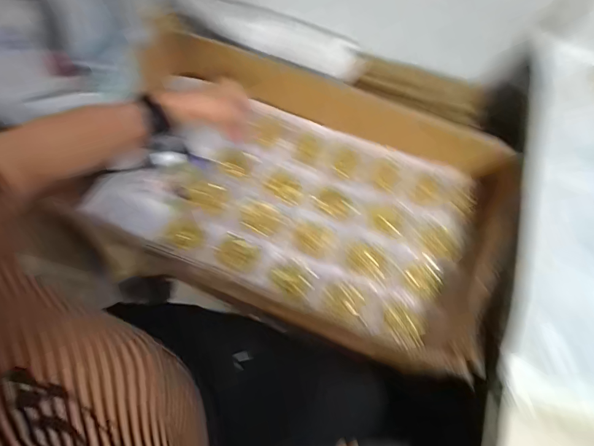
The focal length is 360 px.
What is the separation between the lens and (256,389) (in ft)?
1.963

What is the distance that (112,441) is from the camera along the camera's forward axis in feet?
0.859

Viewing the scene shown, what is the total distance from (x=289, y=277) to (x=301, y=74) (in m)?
0.328

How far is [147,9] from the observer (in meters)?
0.611

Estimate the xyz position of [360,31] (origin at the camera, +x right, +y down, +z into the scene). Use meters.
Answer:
(0.105, -0.317, 0.601)

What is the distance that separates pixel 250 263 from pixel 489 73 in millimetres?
483

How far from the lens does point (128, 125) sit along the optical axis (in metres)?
0.451

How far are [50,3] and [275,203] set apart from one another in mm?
524

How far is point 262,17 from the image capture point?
2.062 ft

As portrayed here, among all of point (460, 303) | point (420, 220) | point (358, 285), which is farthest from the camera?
point (420, 220)

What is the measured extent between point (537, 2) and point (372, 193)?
13.27 inches

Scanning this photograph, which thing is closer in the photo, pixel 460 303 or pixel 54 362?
pixel 54 362

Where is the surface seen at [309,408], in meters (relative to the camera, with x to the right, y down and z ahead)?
(0.019, 0.283, 0.556)

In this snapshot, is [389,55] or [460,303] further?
[389,55]

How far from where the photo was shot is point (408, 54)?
603mm

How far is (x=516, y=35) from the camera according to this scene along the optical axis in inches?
20.92

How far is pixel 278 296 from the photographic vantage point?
0.507 m

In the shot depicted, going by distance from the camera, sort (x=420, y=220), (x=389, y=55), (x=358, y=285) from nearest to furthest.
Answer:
(x=358, y=285) < (x=420, y=220) < (x=389, y=55)

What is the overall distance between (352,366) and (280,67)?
49.4 cm

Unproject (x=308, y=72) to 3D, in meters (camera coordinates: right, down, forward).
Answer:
(0.019, -0.243, 0.589)

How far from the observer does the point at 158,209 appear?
1.783 feet

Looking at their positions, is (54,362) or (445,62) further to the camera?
(445,62)
